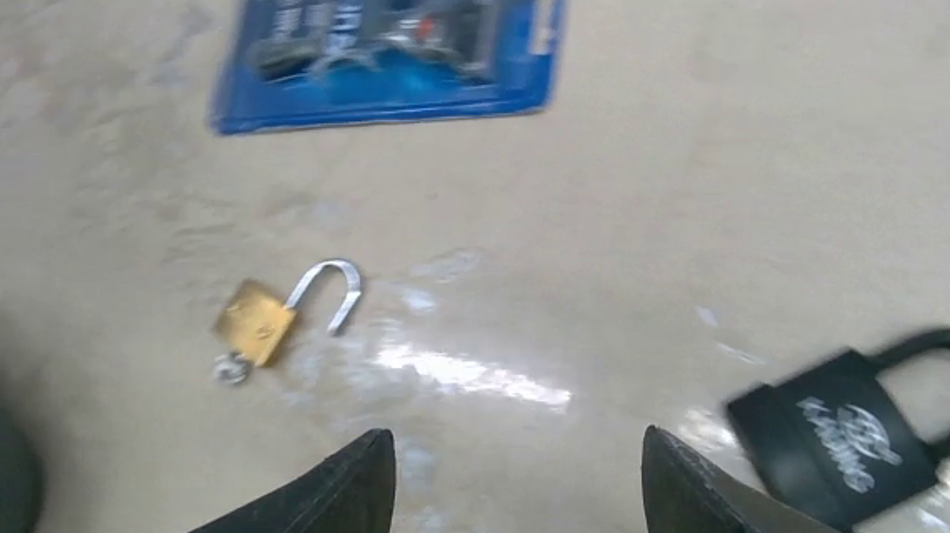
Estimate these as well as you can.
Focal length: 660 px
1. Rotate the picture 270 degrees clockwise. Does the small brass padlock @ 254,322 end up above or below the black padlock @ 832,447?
below
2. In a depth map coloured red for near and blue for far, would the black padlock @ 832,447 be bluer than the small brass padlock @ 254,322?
no
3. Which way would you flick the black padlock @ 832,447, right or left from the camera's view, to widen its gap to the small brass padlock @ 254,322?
right
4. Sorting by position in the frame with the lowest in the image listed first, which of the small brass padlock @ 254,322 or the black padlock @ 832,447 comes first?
the black padlock
